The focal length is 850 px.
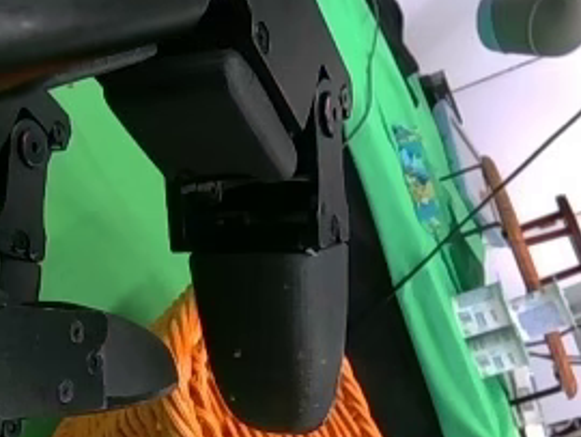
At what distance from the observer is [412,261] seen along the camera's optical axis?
93.4 centimetres

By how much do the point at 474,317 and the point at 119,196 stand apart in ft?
2.088

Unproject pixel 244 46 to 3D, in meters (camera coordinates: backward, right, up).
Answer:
(-0.125, -0.007, 0.025)

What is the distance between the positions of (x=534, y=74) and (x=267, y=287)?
1.934 metres

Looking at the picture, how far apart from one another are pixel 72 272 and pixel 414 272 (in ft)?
1.967

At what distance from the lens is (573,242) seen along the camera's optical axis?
47.90 inches

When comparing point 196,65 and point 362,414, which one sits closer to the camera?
point 196,65

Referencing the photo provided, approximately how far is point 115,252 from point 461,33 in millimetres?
1618

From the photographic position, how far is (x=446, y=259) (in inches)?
41.06

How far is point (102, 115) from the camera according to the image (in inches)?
18.77

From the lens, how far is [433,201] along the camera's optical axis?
104.5 centimetres

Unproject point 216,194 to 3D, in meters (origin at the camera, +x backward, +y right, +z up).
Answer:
(-0.152, -0.014, 0.004)

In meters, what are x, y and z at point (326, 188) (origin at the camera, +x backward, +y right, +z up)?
(-0.151, 0.006, 0.005)

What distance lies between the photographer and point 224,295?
0.155 metres

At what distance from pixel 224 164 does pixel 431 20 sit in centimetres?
185.3

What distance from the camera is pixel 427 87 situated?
1691mm

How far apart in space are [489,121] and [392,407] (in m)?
1.173

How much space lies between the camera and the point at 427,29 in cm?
192.2

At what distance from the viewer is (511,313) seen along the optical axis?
0.997 meters
